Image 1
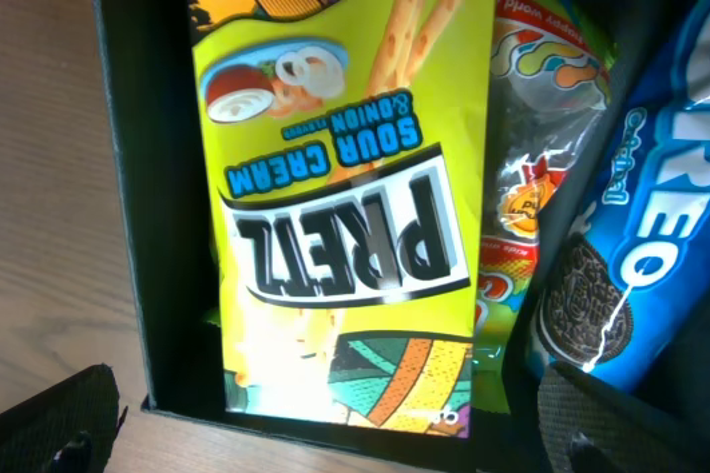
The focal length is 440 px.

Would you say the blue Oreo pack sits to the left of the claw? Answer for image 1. nope
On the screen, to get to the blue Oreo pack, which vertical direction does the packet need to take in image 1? down
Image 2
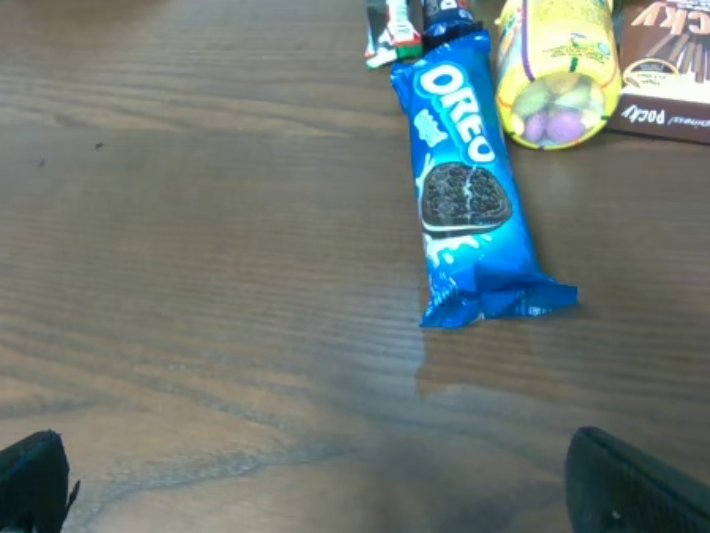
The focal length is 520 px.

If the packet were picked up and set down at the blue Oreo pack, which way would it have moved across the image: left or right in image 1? right
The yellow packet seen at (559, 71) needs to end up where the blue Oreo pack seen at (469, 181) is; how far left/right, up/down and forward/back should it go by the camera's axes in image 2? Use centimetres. 4.8 left, then 5.4 down, then 2.1 back
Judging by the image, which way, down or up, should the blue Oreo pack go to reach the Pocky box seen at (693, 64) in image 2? up
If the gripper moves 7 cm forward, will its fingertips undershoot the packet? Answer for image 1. nope
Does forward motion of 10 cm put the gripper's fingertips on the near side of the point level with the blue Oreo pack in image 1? nope
